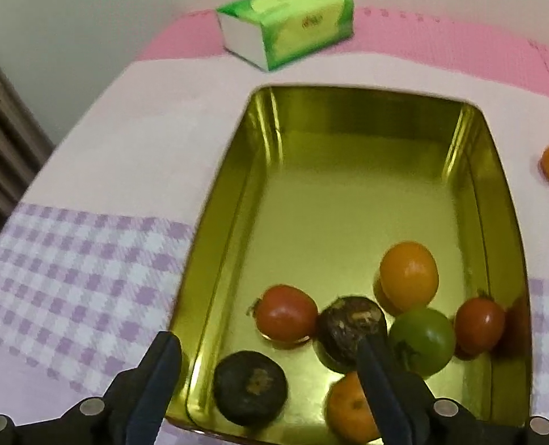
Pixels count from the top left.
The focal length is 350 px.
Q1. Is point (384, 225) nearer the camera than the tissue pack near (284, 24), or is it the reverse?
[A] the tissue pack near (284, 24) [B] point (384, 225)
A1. [B] point (384, 225)

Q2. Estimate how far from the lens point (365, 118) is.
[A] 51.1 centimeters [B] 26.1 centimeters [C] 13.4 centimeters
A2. [B] 26.1 centimeters

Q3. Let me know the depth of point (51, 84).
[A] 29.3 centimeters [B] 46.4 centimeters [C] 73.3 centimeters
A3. [C] 73.3 centimeters

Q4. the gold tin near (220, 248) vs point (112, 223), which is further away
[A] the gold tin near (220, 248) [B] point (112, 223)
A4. [B] point (112, 223)

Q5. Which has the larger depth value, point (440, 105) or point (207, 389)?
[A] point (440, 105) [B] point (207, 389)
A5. [A] point (440, 105)

